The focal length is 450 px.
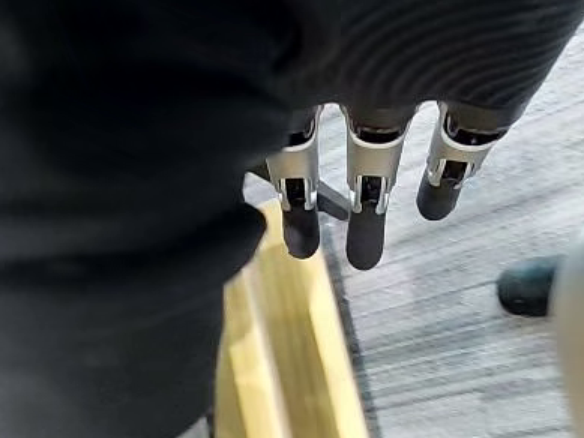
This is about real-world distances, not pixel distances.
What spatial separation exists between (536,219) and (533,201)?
2.1cm

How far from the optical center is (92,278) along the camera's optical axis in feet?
0.162

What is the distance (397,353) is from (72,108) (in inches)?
21.89

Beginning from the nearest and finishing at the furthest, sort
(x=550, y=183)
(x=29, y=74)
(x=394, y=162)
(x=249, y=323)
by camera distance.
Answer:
(x=29, y=74)
(x=394, y=162)
(x=249, y=323)
(x=550, y=183)

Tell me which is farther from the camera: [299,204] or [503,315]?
[503,315]

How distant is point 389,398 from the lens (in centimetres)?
54.2

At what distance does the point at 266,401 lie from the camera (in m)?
0.336

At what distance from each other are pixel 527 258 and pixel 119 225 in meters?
0.530

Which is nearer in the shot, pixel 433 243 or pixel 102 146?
pixel 102 146

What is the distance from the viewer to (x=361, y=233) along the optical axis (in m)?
0.173

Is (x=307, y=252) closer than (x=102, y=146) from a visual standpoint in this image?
No

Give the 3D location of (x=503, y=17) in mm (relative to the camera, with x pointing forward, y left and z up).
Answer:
(63, -28, 27)

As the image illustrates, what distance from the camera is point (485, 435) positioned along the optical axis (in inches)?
18.99

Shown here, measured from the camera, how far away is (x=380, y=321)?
56.4 centimetres

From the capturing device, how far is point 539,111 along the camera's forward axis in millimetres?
514

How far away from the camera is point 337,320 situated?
19.87 inches

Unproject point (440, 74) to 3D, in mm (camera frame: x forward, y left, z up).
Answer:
(74, -24, 23)

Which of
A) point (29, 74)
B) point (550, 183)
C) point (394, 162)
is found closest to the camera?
point (29, 74)

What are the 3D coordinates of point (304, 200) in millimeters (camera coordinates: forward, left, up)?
(156, -4, 6)

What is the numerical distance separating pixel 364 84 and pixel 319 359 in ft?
1.476

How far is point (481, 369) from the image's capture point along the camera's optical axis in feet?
1.634

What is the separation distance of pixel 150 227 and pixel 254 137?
0.052ft

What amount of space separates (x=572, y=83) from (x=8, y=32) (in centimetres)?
58.6
